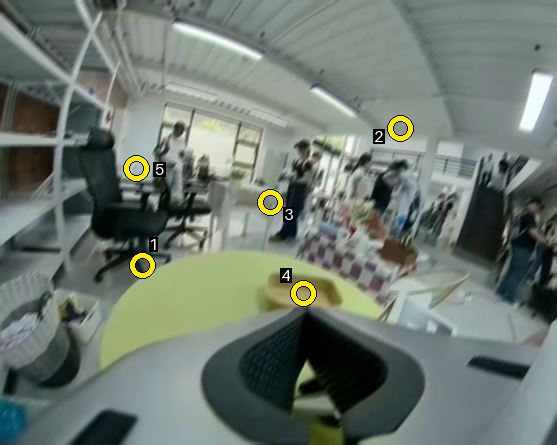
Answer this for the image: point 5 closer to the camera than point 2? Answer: no
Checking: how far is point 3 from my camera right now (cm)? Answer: From the viewpoint of this photo, point 3 is 209 cm away.
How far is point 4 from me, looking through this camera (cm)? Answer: The depth of point 4 is 44 cm.
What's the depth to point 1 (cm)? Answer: Relative to the camera, point 1 sits at a depth of 158 cm.
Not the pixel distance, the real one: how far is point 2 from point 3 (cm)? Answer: Taking depth into account, point 2 and point 3 are 405 cm apart.
